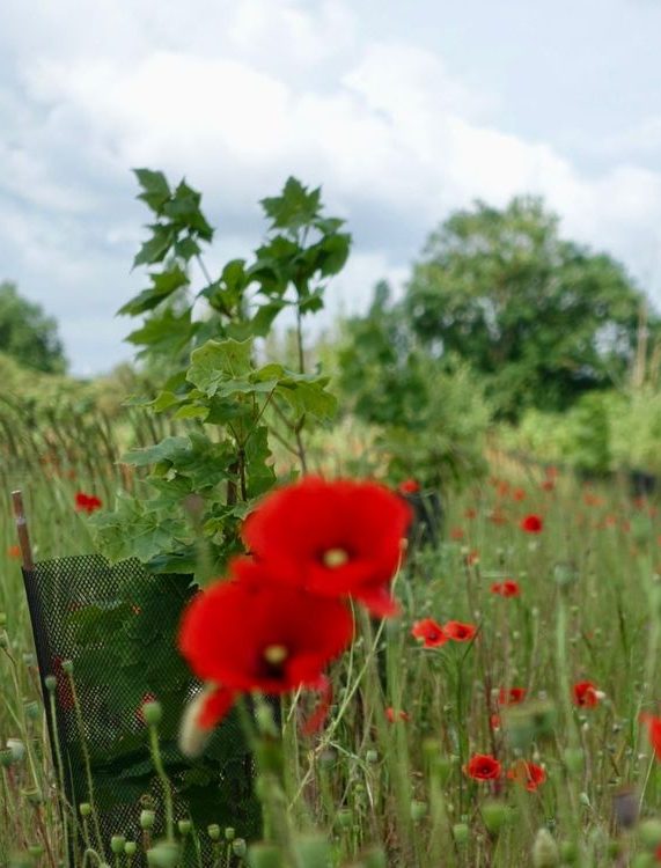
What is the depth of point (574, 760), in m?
1.03
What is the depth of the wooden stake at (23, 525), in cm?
183.1
